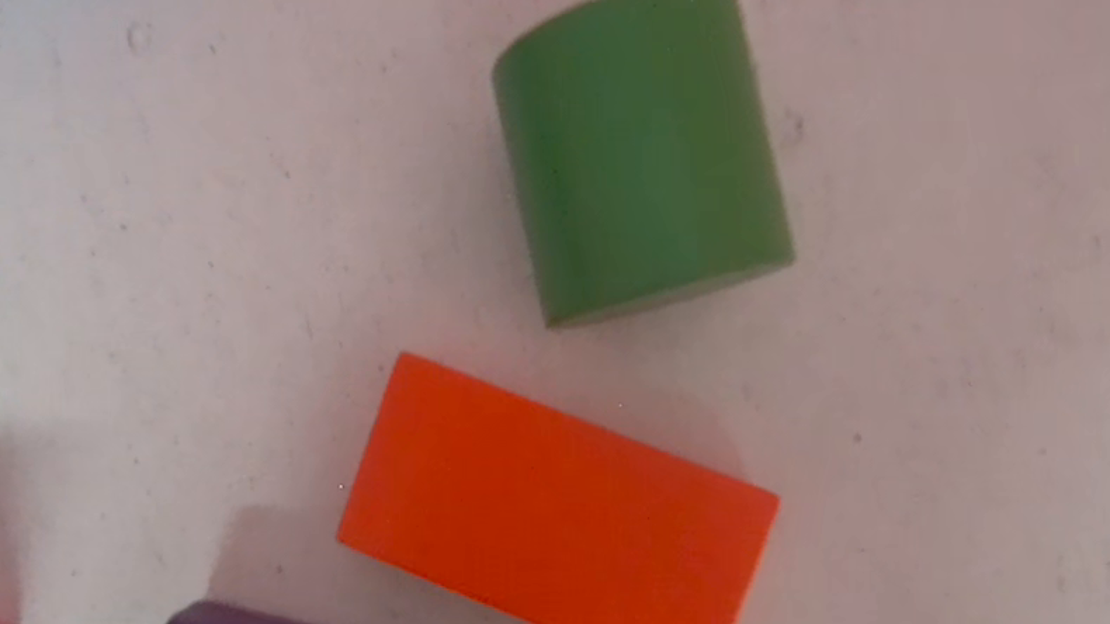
Checking: how far is the green cylinder at (627, 89) from the orange block at (589, 533)?
(1) 10 cm (2) 19 cm (3) 5 cm
=> 3
Whats the length of the orange block
(1) 8 cm (2) 5 cm (3) 3 cm (4) 2 cm
=> 2
Test: the orange block width greater than 6 cm?
(1) No (2) Yes
=> 1
